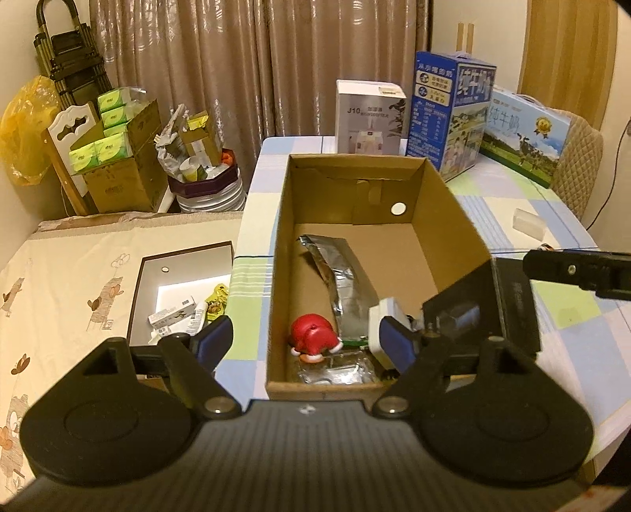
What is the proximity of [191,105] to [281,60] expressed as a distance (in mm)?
580

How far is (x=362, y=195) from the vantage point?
45.1 centimetres

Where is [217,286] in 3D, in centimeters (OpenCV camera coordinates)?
(-22.9, 9.8, 72.7)

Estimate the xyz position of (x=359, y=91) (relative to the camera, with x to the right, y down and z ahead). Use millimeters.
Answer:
(101, -304, 506)

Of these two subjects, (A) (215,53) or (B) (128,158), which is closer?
(B) (128,158)

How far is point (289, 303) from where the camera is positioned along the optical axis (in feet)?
1.159

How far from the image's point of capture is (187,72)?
4.310 feet

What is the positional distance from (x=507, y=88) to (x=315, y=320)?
0.952 meters

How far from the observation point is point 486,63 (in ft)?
1.502

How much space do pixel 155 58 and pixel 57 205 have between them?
955mm

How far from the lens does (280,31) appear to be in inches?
46.39

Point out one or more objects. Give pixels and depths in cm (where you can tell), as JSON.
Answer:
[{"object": "open cardboard box", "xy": [445, 205], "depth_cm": 35.1}, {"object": "silver foil pouch", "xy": [343, 276], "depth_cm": 33.2}, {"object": "black FLYCO shaver box", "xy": [481, 303]}, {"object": "white box", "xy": [369, 118], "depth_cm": 53.0}, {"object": "red toy", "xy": [313, 338], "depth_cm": 27.4}]

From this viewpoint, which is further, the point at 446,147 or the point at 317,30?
the point at 317,30

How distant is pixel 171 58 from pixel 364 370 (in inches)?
66.87

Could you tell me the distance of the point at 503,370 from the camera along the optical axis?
0.243 ft

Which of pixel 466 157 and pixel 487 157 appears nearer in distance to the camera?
pixel 466 157

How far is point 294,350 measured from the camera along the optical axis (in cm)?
28.6

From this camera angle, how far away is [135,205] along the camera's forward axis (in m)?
1.017
